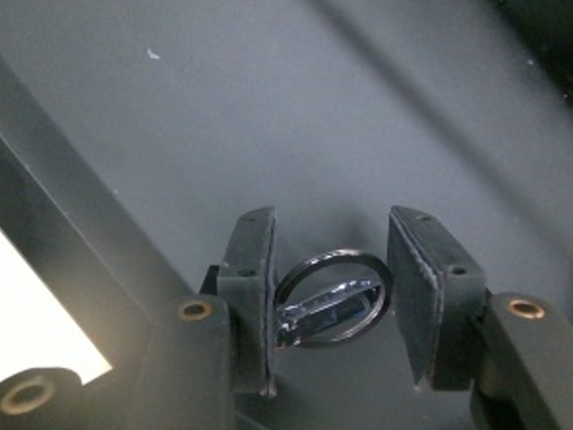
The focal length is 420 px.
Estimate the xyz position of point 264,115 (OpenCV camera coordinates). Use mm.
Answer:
(-7, -32, 134)

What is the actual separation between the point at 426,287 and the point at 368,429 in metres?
0.078

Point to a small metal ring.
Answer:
[331, 301]

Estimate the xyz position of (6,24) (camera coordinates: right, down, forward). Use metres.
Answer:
(-0.091, -0.062, 0.139)

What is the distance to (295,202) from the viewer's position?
13.4cm

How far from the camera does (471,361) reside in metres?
0.075

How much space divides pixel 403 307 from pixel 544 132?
8.0 cm

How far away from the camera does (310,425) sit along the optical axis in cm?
13.3

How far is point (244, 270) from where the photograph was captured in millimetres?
76

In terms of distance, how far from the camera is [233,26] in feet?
0.439

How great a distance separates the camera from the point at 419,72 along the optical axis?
131 millimetres

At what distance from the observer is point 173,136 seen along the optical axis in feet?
0.444

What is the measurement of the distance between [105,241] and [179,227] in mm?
25

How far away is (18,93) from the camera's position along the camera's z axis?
139 millimetres
